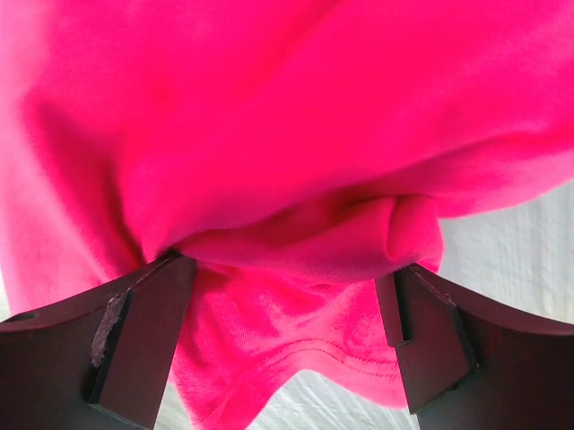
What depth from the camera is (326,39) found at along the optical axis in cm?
11.4

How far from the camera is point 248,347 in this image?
0.557 feet

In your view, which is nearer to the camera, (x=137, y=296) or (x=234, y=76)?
(x=137, y=296)

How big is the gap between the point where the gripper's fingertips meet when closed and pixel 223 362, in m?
0.065

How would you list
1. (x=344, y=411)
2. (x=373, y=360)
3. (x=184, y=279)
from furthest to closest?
(x=344, y=411) > (x=373, y=360) > (x=184, y=279)

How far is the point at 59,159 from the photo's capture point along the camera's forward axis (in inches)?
4.82

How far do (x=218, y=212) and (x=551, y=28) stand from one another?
13.1 centimetres

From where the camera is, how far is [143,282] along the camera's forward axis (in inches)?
4.08

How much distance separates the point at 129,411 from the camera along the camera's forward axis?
0.095 metres

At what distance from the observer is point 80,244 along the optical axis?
0.444ft

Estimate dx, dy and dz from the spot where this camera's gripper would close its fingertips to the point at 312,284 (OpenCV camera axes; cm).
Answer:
(1.3, 1.3, 0.4)

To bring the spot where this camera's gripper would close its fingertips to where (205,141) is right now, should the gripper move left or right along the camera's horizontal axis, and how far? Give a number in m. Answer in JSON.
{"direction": "left", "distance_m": 0.027}

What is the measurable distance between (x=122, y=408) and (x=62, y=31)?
0.363 feet

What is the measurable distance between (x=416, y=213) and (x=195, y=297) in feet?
0.333

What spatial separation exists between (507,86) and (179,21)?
113 millimetres

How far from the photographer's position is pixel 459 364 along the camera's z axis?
79mm

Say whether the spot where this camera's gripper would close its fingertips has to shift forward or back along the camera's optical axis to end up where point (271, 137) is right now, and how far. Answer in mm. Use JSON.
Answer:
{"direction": "back", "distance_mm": 23}

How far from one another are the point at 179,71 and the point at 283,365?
0.148m

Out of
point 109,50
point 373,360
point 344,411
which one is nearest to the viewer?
point 109,50

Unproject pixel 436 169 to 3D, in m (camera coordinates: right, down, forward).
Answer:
(0.057, -0.017, 0.135)

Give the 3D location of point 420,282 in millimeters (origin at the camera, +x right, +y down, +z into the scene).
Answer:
(39, 20, 104)

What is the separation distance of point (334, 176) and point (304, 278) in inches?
1.69

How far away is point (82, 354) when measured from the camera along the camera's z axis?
0.241 ft

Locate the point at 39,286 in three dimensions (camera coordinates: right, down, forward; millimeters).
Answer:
(-104, 30, 145)

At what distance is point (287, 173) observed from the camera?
0.428 feet

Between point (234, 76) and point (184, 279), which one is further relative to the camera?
point (184, 279)
